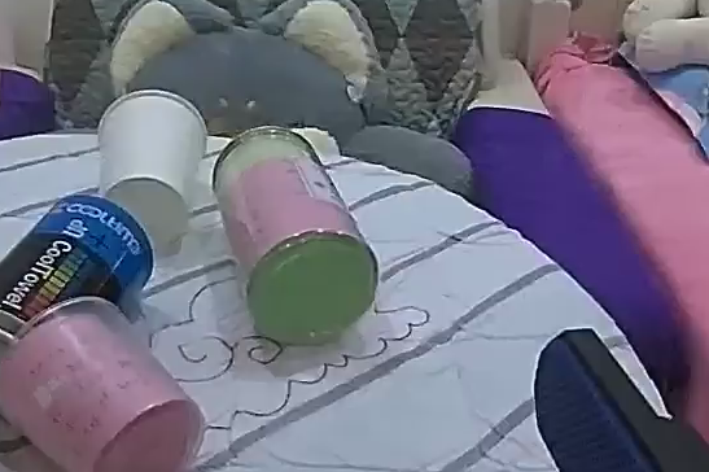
(1) To look directly at the white paper cup at (x=153, y=135), should a person facing the camera head-on turn left or right?
Solution: right
(2) Which has fewer pixel columns between it and the image's right edge: the pink cup at (x=82, y=387) or the green lid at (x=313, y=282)?
Solution: the green lid
(3) Trimming a strip off just one side edge, which side, left or right, would you crop to cut out the green lid but keep the white paper cup at (x=153, y=135)?
Solution: right
(4) A robot reported the pink cup at (x=82, y=387) as the less distant object compared with the white paper cup at (x=153, y=135). Was that report accurate?
Solution: yes
